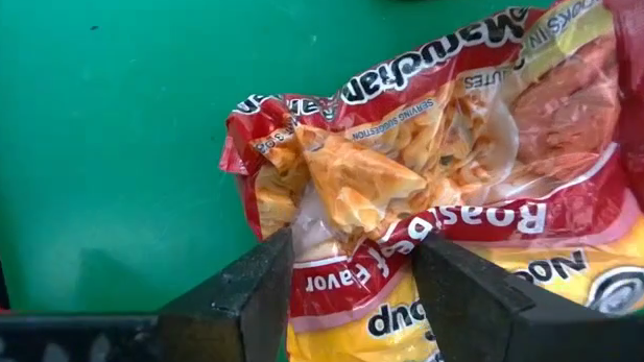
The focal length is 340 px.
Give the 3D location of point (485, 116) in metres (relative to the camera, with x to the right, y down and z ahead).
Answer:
(0.046, -0.018, 0.095)

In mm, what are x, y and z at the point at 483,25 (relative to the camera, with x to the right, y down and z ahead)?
(45, -44, 94)

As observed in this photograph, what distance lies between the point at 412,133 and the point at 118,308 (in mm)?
128

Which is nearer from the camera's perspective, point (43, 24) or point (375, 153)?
point (375, 153)

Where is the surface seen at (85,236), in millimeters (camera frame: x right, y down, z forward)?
(-92, 21, 130)

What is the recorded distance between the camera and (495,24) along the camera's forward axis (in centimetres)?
9.4

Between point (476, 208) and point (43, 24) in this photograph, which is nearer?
point (476, 208)

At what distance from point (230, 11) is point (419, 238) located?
10.1cm

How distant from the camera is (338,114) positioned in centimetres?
9.9

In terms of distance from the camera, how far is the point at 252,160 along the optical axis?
0.329ft

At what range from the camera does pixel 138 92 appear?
12.4 centimetres

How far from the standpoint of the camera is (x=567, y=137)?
8.9 centimetres

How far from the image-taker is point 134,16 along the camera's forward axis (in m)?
0.122

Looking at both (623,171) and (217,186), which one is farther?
(217,186)

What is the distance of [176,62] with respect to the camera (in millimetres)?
123

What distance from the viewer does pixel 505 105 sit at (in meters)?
0.093

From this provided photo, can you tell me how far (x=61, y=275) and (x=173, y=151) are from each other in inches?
2.66

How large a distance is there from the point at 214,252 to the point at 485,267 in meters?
0.095

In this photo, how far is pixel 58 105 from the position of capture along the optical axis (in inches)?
4.94

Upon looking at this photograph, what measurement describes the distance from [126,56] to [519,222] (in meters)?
0.140

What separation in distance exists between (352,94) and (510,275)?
6.2 cm
